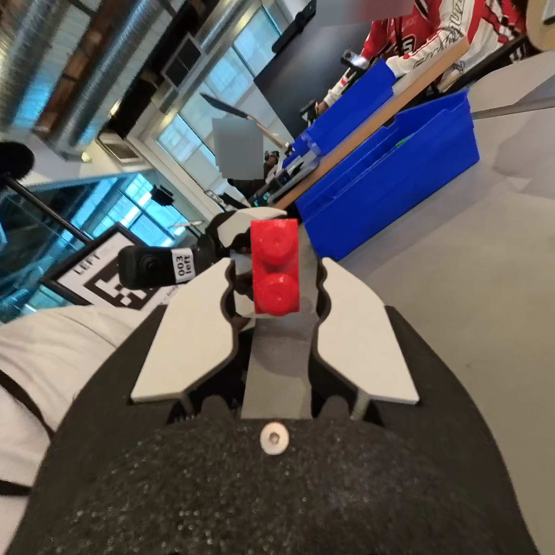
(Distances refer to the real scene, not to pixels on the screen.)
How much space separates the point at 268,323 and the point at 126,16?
3.552 meters

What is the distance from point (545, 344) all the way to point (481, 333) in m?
0.036

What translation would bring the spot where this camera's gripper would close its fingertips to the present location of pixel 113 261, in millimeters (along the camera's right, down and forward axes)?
(-467, -35, 521)

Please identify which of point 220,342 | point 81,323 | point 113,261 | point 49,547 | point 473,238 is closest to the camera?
point 49,547

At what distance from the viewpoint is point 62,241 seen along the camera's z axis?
380.9 cm

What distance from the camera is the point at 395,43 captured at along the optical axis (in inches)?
38.21

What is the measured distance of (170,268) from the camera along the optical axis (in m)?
0.264

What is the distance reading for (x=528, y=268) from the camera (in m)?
0.205

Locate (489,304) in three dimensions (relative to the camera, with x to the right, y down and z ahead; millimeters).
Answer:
(188, 24, 206)

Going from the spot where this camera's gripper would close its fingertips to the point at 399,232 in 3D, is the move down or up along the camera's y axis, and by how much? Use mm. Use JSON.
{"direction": "up", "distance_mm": 62}

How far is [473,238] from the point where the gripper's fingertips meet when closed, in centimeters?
25.9

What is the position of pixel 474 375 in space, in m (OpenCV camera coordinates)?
(0.150, 0.075, 0.178)

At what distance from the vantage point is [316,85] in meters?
3.106

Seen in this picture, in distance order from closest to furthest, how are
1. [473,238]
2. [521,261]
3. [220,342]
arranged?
[220,342] → [521,261] → [473,238]

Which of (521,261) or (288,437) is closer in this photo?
(288,437)

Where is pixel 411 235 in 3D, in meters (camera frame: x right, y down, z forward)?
(0.200, -0.062, 0.347)

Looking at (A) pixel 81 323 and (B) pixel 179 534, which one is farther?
(A) pixel 81 323

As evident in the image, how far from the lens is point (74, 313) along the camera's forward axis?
439 millimetres

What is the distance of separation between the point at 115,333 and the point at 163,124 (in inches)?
201.94

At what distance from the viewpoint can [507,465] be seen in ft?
0.450

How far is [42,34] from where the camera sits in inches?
73.69

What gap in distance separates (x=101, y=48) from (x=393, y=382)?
3875 mm

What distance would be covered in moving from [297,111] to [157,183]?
306.2cm

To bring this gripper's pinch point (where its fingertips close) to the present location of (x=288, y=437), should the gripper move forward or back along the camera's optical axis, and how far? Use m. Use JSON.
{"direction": "back", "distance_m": 0.094}

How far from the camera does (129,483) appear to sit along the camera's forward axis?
0.043 meters

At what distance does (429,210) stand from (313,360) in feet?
1.273

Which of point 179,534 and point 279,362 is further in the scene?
point 279,362
